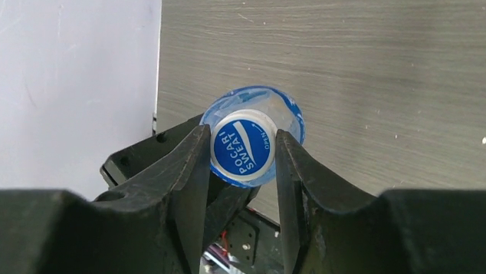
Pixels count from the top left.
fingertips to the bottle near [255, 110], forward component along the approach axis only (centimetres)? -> Around 1 cm to go.
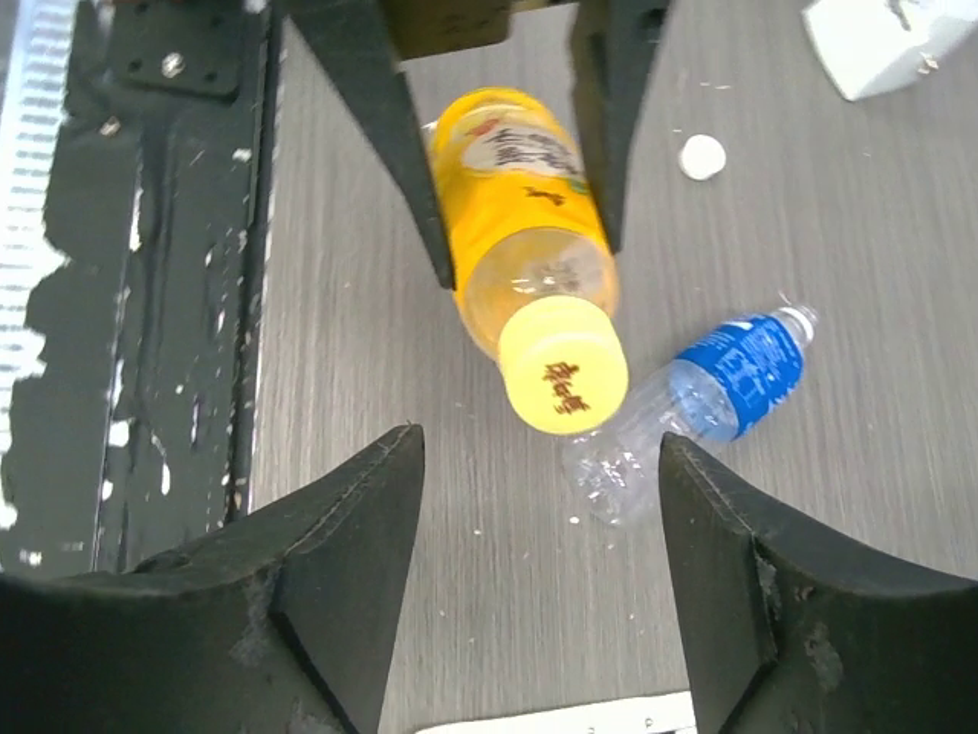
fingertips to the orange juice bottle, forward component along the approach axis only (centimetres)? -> Around 6 cm to go.
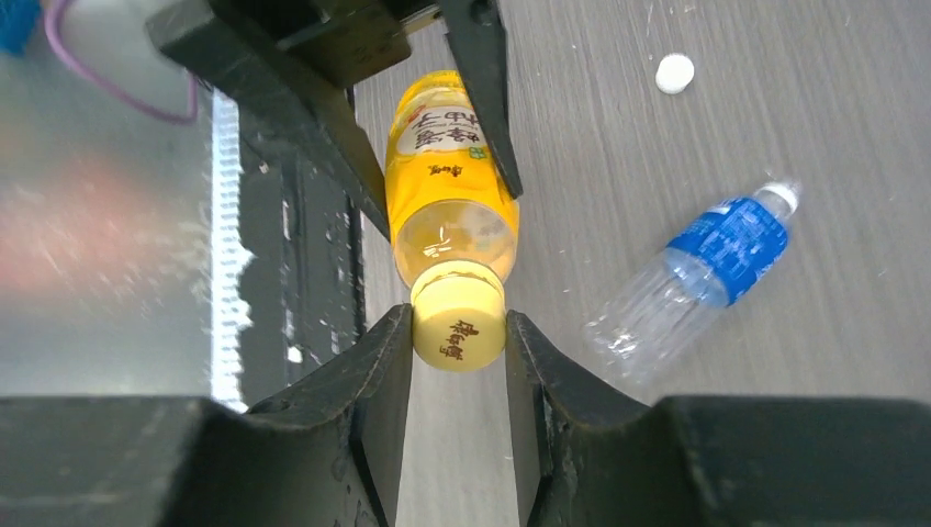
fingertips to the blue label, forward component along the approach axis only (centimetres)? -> Around 15 cm to go.
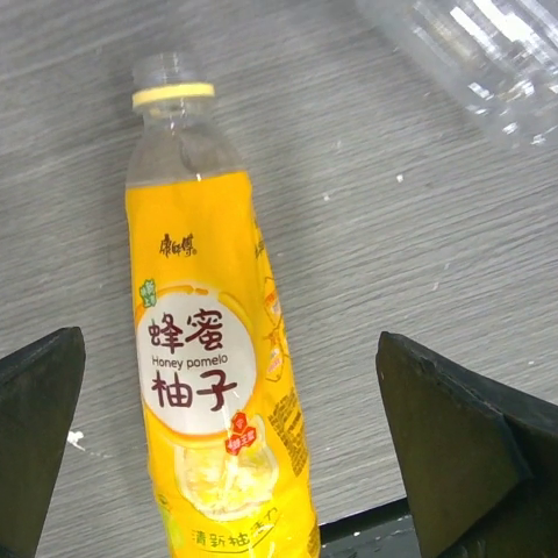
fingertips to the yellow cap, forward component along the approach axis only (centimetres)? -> Around 8 cm to go.
